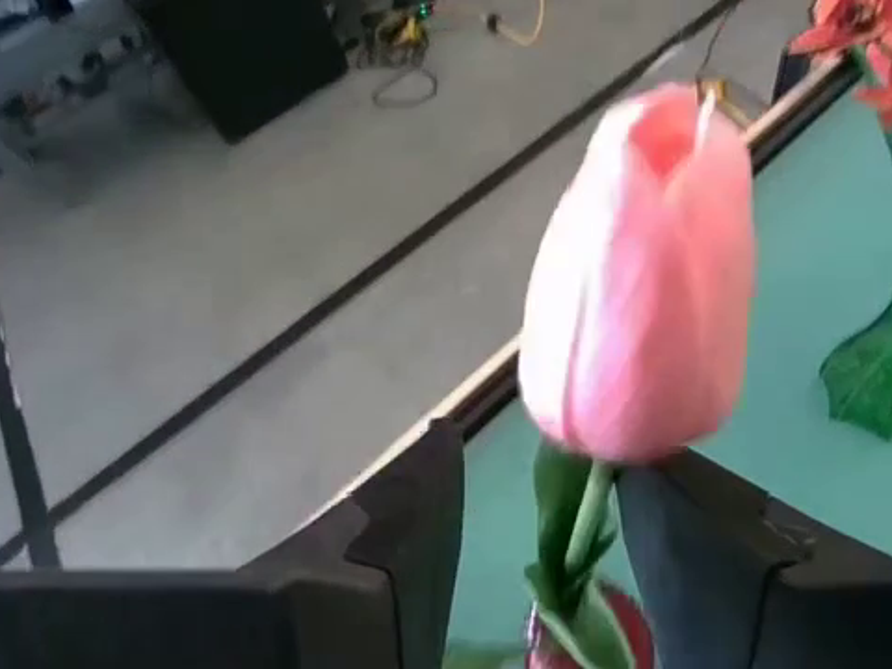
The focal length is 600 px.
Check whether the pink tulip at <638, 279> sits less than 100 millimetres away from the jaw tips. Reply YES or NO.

YES

